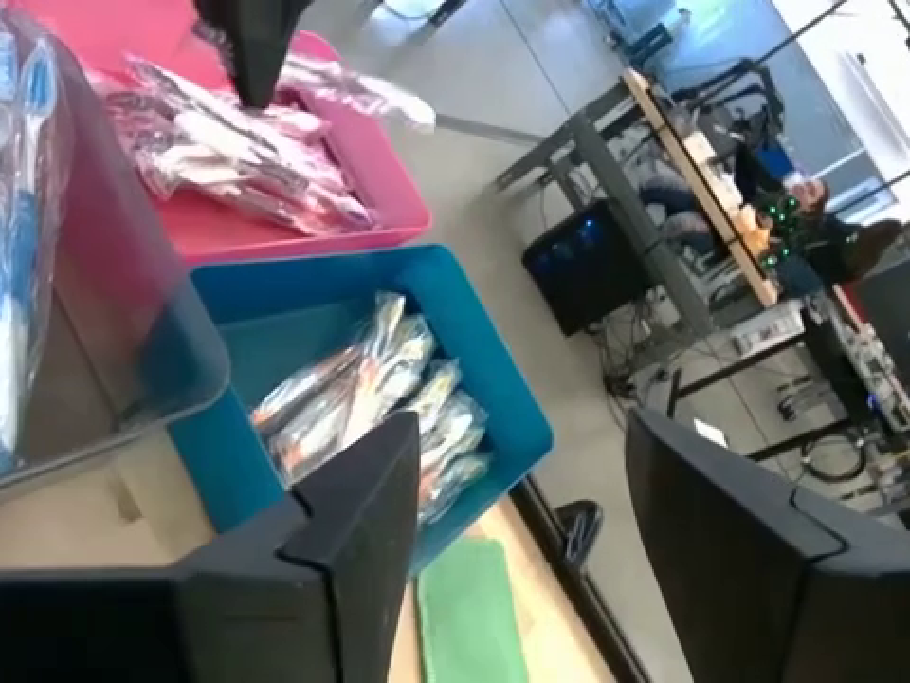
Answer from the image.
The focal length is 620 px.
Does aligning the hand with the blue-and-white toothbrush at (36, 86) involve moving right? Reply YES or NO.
NO.
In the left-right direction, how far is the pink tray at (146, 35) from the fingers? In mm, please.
217 millimetres to the left.
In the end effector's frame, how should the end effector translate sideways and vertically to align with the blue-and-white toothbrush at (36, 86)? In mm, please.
201 millimetres to the left; 64 millimetres up.
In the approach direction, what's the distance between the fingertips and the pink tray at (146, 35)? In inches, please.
12.8 inches.
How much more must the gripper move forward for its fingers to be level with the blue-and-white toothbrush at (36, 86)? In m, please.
0.188 metres.
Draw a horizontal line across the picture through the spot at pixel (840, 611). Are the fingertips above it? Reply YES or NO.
YES.
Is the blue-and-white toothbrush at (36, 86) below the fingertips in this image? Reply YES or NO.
NO.
